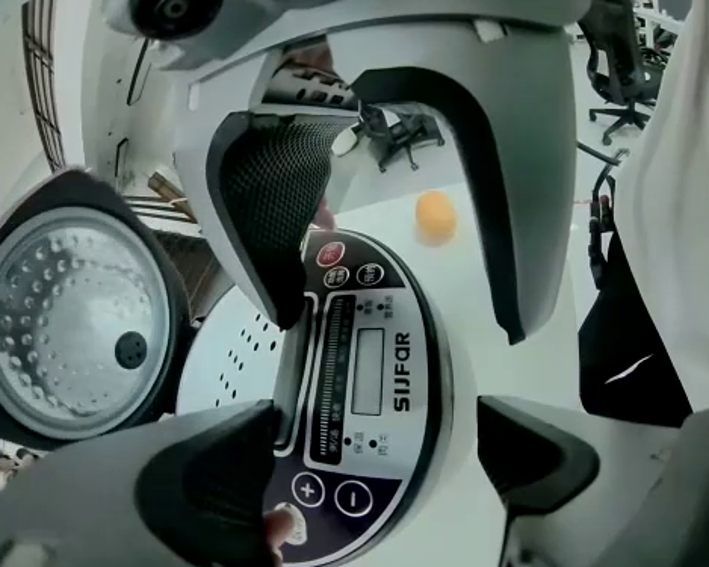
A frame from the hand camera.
Need to know the nearer one: the point at (498, 285) or the point at (354, 135). Reply in plain English.

It looks like the point at (498, 285) is nearer.

For this image, determine the depth of the point at (303, 232). Give it in cm. No need to be exact. Reply in plain English.

It's roughly 12 centimetres from the lens.

Say the depth of the point at (294, 362). Give it in cm. No need to be exact. Reply in plain English.

That's 11 centimetres.

Between the point at (291, 325) and the point at (303, 232), what's the distance? Give it in cm. No need to be exact. Reply in plain English.

Roughly 5 centimetres in a straight line.

How far away from the viewer does the point at (298, 461) sit? Give it in cm. No need to be exact. Reply in plain English.

Depth: 8 centimetres.

Tell me the distance from the viewpoint to the point at (342, 353). Give it in cm. No need to be exact. Reply in plain English.

Its depth is about 10 centimetres.

